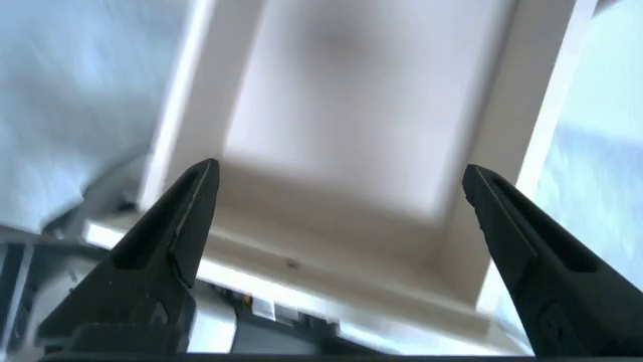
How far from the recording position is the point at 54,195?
35.13 inches

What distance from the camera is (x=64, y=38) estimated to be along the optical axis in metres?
0.810

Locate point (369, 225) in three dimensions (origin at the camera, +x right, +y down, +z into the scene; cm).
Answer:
(6.9, 6.4, 46.0)

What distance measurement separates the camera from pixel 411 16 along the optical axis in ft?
1.409

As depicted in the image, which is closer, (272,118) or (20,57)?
(272,118)

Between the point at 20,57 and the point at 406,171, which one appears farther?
the point at 20,57

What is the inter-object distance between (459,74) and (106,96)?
818 millimetres

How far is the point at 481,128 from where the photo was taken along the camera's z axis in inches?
16.30

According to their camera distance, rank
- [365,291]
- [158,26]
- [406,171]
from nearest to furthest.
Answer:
[365,291] < [406,171] < [158,26]

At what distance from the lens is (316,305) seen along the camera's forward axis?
0.274 m

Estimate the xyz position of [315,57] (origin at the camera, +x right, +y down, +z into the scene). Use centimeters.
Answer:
(-0.6, -17.1, 46.0)

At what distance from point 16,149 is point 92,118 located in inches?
10.02

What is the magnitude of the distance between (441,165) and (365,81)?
0.155 m

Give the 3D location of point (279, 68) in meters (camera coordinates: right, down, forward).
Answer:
(-0.057, -0.157, 0.464)

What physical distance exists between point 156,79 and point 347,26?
0.558 m

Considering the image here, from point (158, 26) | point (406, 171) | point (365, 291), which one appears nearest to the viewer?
point (365, 291)

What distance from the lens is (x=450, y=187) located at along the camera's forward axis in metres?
0.443

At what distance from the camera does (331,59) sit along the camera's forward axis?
1.502ft

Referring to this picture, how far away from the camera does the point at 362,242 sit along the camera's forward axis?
0.460 m

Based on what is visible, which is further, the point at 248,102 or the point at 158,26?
the point at 158,26

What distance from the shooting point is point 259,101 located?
467mm

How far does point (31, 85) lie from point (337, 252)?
3.084ft

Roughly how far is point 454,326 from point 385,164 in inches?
8.92
